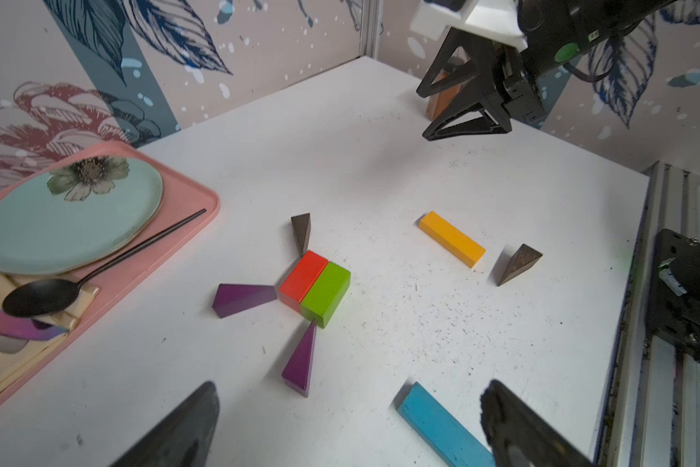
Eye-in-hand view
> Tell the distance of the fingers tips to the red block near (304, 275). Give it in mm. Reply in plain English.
Right now, the red block near (304, 275) is 219mm from the gripper tips.
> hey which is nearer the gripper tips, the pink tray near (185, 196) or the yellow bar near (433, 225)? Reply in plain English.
Between the pink tray near (185, 196) and the yellow bar near (433, 225), my fingertips are closest to the yellow bar.
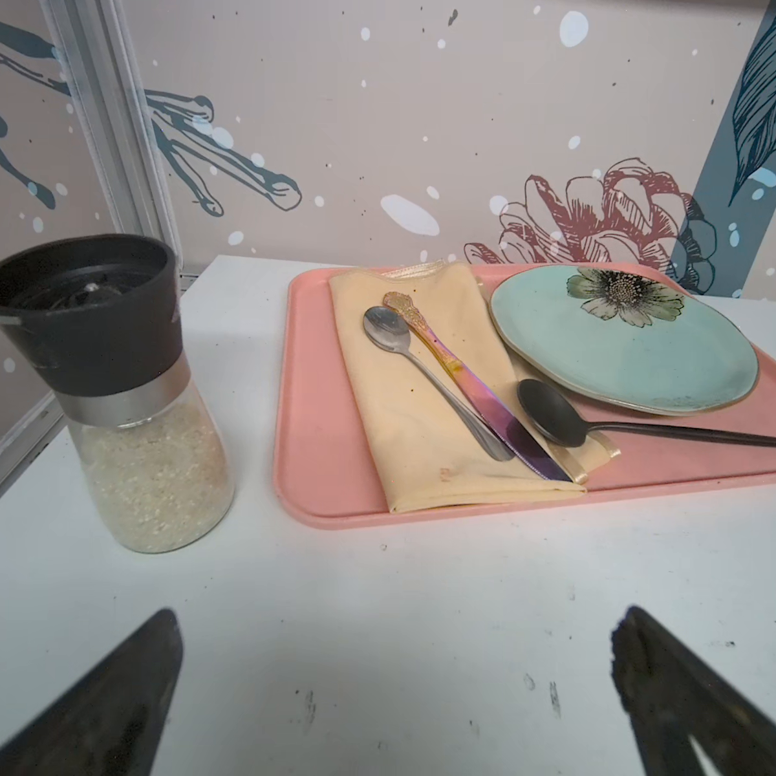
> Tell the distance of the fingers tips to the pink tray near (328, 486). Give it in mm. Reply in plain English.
Right now, the pink tray near (328, 486) is 153mm from the gripper tips.
